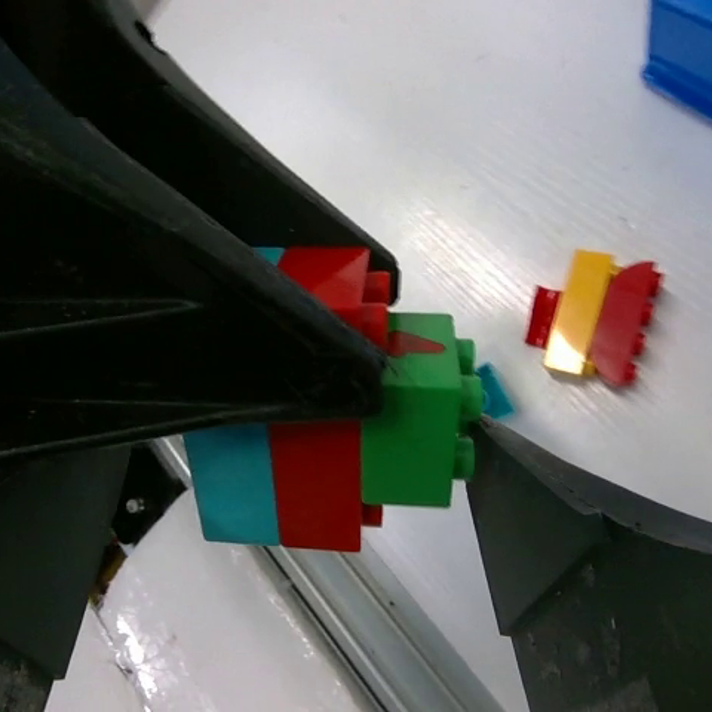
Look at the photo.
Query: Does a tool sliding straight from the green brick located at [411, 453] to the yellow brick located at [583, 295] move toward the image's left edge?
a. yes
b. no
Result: b
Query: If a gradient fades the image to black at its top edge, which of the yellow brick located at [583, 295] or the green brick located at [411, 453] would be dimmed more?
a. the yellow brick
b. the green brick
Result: a
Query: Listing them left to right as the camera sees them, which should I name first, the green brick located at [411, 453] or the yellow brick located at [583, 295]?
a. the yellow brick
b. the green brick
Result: b
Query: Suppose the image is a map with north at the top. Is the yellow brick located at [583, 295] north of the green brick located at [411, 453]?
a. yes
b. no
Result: a
